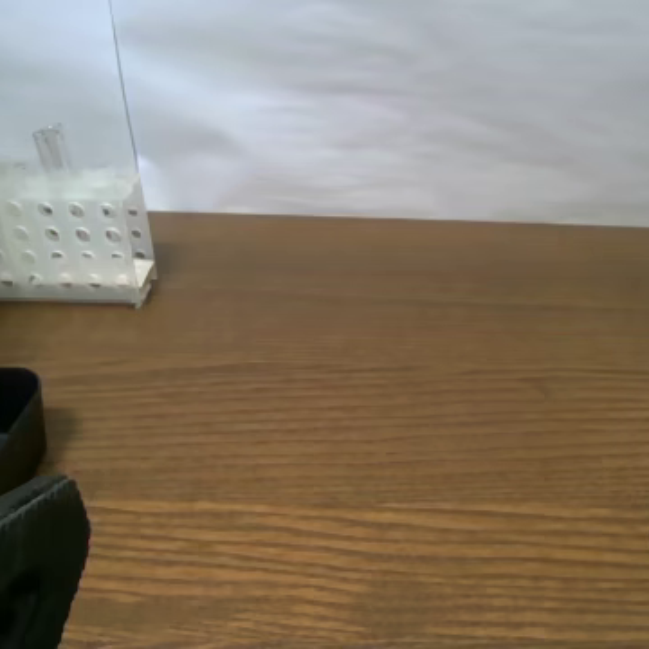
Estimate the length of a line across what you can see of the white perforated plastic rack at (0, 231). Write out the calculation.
Actual size ≈ 10.2 cm
Edge pixels: (7, 298), (10, 164)
Size in the image = √((10 - 7)² + (298 - 164)²) = 134 px
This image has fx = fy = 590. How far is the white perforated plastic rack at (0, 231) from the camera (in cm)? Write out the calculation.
Depth = focal length × actual size / size in the image = 590 × 10.2 / 134 = 44.9 cm
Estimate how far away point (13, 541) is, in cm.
8.1
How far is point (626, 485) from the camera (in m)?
0.327
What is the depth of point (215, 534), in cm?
29.0
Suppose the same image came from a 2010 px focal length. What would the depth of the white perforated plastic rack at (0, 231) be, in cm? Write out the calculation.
Depth = focal length × actual size / size in the image = 2010 × 10.2 / 134 = 153.0 cm
